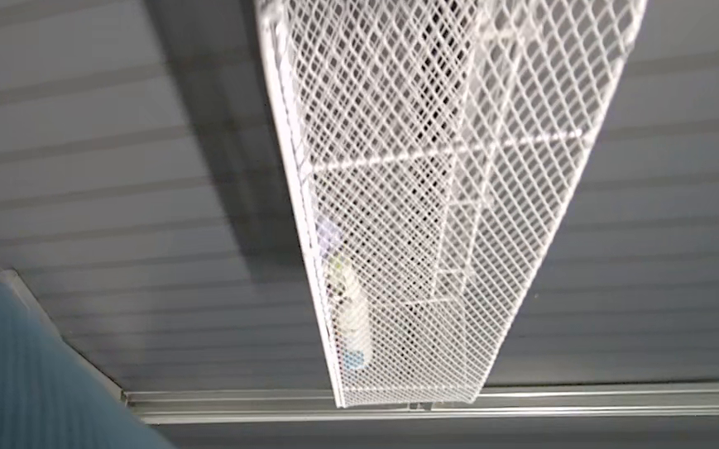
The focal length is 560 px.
**Question:** Guess how far the spot at pixel [52, 271] is from the lens. Measure in millimetres. Just the number.
**Answer:** 528

**Question:** depth check: the spot at pixel [515, 283] vs the spot at pixel [620, 401], which is farther
**Answer:** spot at pixel [620, 401]

**Question:** The spot at pixel [189, 156] is how far from the camera, in millimetres? Just the number.
**Answer:** 405

**Question:** What depth does the camera see the spot at pixel [644, 327] at, in millimetres? Just the number.
**Answer:** 721

**Question:** Is the distance from the camera to the spot at pixel [90, 289] smaller than the distance from the camera to the spot at pixel [16, 38]?
**Answer:** Nope.

**Question:** What's the length of the vector from the spot at pixel [52, 271] to the spot at pixel [515, 283], in millimetres? Just the number.
**Answer:** 449

